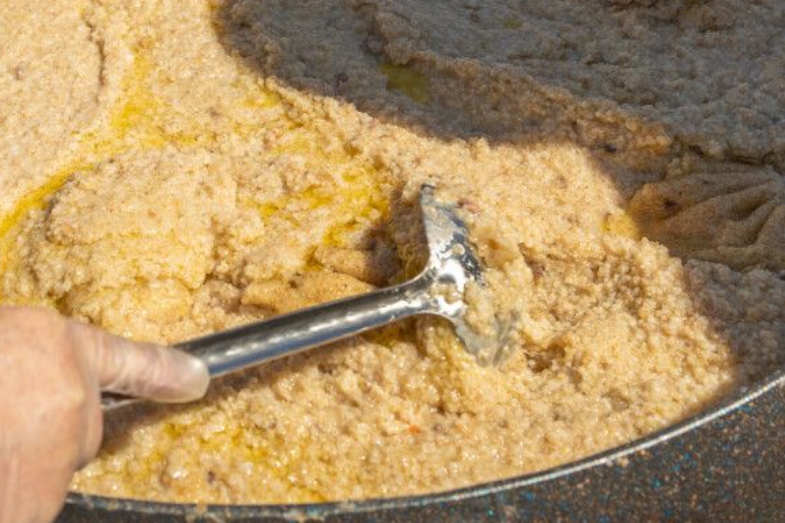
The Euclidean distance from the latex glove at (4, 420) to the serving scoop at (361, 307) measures twenty-two centimetres.
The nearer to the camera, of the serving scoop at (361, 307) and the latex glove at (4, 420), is the latex glove.
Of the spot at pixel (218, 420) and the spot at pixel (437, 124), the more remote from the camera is the spot at pixel (437, 124).
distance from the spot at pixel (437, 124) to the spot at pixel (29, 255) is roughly twenty-seven centimetres
